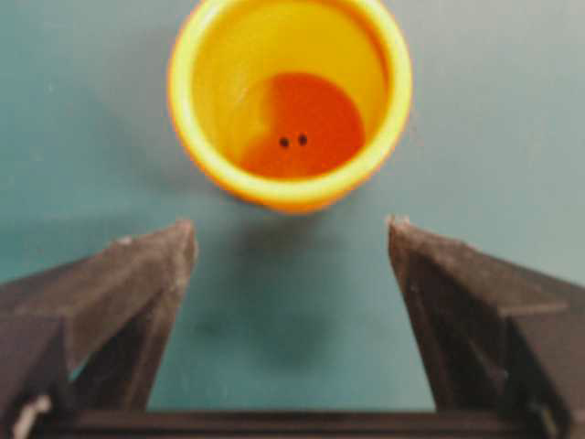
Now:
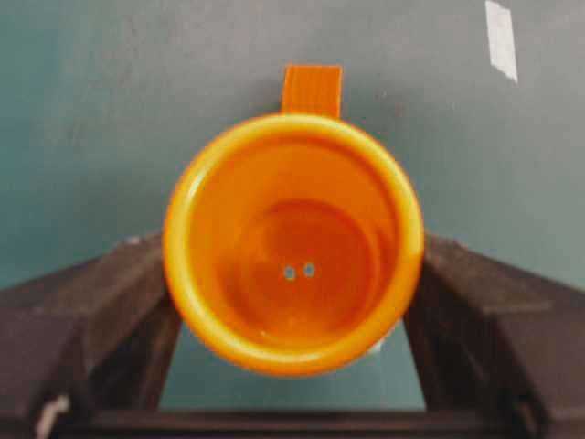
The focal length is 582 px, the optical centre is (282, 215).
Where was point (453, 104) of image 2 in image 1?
out of view
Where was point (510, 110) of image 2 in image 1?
out of view
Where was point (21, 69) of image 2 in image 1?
out of view
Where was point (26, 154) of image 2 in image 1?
out of view
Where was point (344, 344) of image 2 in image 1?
moved
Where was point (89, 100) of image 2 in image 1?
out of view
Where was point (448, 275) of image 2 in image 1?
on the gripper
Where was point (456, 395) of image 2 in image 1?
on the gripper
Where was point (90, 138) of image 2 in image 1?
out of view
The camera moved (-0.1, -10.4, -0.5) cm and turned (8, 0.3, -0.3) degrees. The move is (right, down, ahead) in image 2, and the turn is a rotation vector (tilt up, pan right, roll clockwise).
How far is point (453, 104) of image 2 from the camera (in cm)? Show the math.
Same point in image 1: out of view, so can't triangulate
Depth ~ 25.9 cm
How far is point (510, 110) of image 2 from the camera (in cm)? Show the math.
Same point in image 1: out of view, so can't triangulate
Depth ~ 25.7 cm
